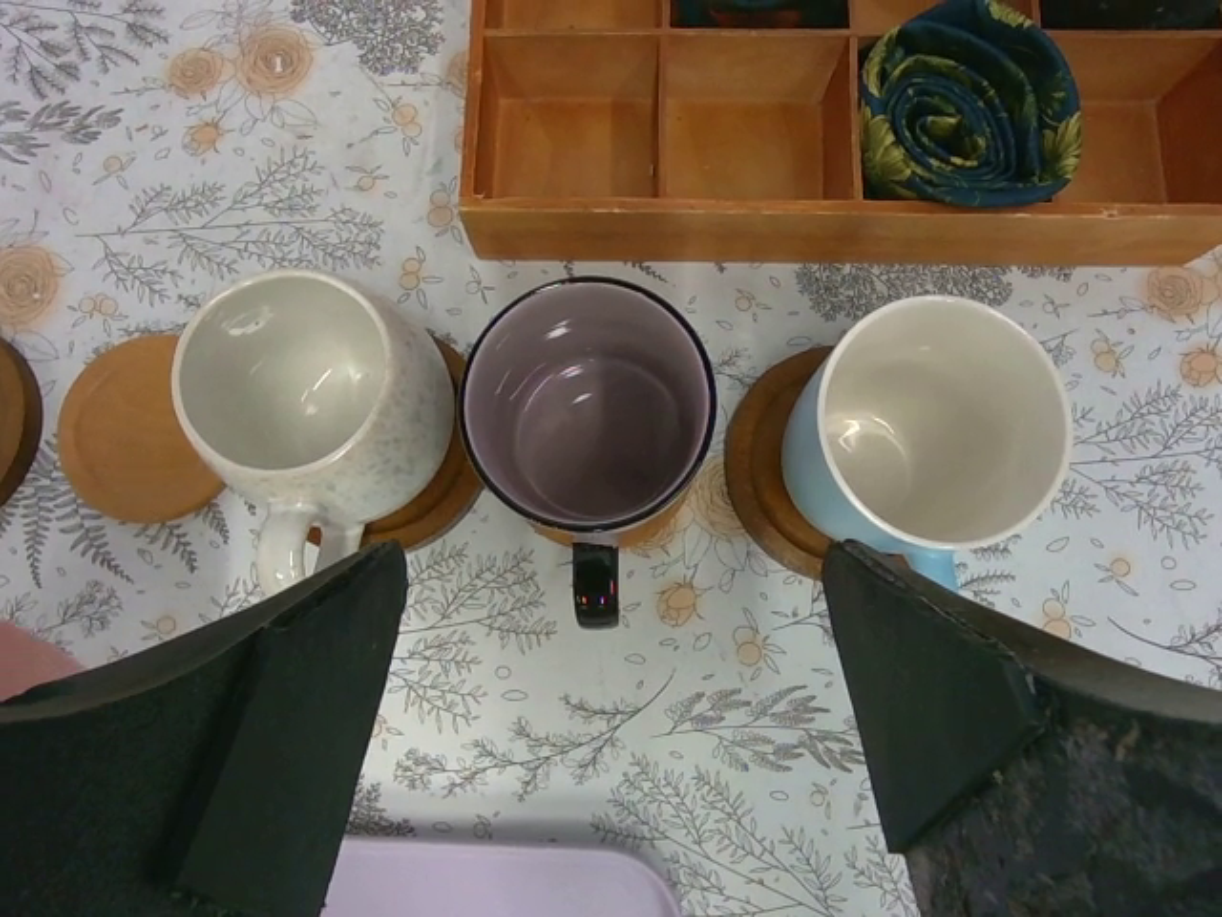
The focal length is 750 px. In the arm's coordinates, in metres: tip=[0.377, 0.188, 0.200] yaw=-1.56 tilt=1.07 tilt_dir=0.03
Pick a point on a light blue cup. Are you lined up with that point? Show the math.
Light blue cup: at (930, 430)
Where the gripper would land if it went straight down: (628, 593)
Error right in the picture ~ 0.126 m
Error up in the picture ~ 0.065 m
Picture right, in the arm's axes = (cos(yaw), sin(yaw)) = (cos(-1.56), sin(-1.56)) = (0.011, -1.000)
Picture up, in the arm's axes = (-sin(yaw), cos(yaw)) = (1.000, 0.011)
Move = error right * picture right + error up * picture up = 0.126 * (0.011, -1.000) + 0.065 * (1.000, 0.011) = (0.066, -0.125) m
New position = tip + move = (0.377, 0.188) + (0.066, -0.125) = (0.443, 0.063) m
Length of the move = sqrt(0.066**2 + (-0.125)**2) = 0.141 m
Lined up (within 0.02 m)? 0.141 >= 0.02, so no
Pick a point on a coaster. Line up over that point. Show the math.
Coaster: at (128, 459)
Where the gripper would land if it went straight down: (628, 593)
Error right in the picture ~ -0.232 m
Error up in the picture ~ 0.060 m
Picture right, in the arm's axes = (cos(yaw), sin(yaw)) = (cos(-1.56), sin(-1.56)) = (0.011, -1.000)
Picture up, in the arm's axes = (-sin(yaw), cos(yaw)) = (1.000, 0.011)
Move = error right * picture right + error up * picture up = -0.232 * (0.011, -1.000) + 0.060 * (1.000, 0.011) = (0.057, 0.233) m
New position = tip + move = (0.377, 0.188) + (0.057, 0.233) = (0.434, 0.421) m
Length of the move = sqrt(0.057**2 + 0.233**2) = 0.240 m
Already lined up (within 0.02 m)? 0.240 >= 0.02, so no
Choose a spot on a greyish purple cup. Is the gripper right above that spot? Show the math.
Greyish purple cup: at (587, 402)
Where the gripper would land if it went straight down: (628, 593)
Error right in the picture ~ -0.019 m
Error up in the picture ~ 0.084 m
Picture right, in the arm's axes = (cos(yaw), sin(yaw)) = (cos(-1.56), sin(-1.56)) = (0.011, -1.000)
Picture up, in the arm's axes = (-sin(yaw), cos(yaw)) = (1.000, 0.011)
Move = error right * picture right + error up * picture up = -0.019 * (0.011, -1.000) + 0.084 * (1.000, 0.011) = (0.084, 0.020) m
New position = tip + move = (0.377, 0.188) + (0.084, 0.020) = (0.461, 0.208) m
Length of the move = sqrt(0.084**2 + 0.020**2) = 0.086 m
Lined up (within 0.02 m)? 0.086 >= 0.02, so no
